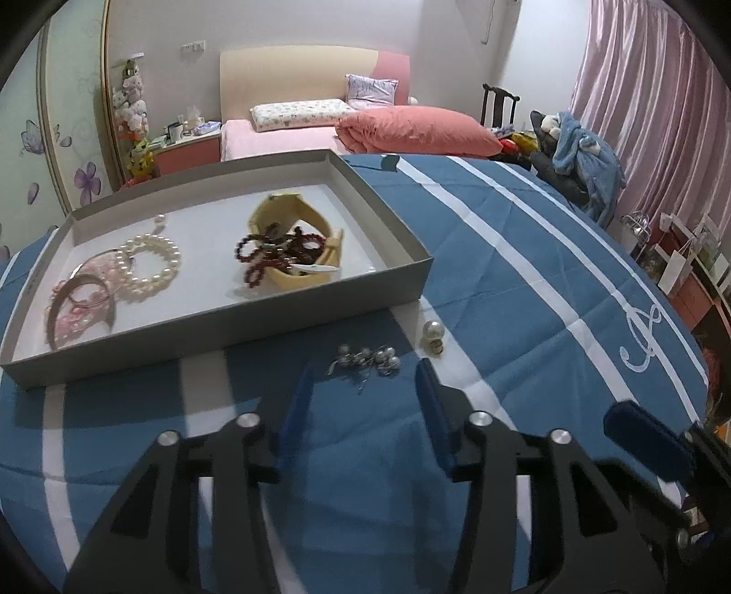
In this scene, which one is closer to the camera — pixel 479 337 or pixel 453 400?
pixel 453 400

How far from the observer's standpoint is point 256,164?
0.26 meters

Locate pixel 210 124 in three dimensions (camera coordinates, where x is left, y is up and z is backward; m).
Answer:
(1.031, 1.162, -1.405)

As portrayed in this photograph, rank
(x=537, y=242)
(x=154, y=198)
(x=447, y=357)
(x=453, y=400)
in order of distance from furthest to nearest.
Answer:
(x=537, y=242) → (x=154, y=198) → (x=447, y=357) → (x=453, y=400)

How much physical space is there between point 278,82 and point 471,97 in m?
1.90

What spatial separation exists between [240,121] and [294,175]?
181.0 centimetres

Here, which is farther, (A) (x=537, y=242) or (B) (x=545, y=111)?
(B) (x=545, y=111)

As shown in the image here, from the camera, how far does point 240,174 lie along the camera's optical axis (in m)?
0.26

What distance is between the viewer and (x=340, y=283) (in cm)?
13.8

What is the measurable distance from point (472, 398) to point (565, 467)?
0.09 metres

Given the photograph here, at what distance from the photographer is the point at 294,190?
0.27 meters

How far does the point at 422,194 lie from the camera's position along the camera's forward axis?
29.9 centimetres

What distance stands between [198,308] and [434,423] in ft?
0.50

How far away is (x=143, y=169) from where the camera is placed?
1.30 metres

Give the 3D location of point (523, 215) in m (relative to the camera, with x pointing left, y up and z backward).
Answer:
(-0.204, 0.106, -0.309)

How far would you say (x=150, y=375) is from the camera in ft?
0.40

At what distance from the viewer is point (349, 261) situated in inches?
7.91

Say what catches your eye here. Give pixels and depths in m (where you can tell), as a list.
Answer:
- pearl bracelet [149,265]
- bangle [80,306]
- single pearl earring [433,336]: 0.157 m
- pink bed [285,140]: 1.261 m
- nightstand [188,148]: 1.316 m
- grey tray [320,301]: 0.143 m
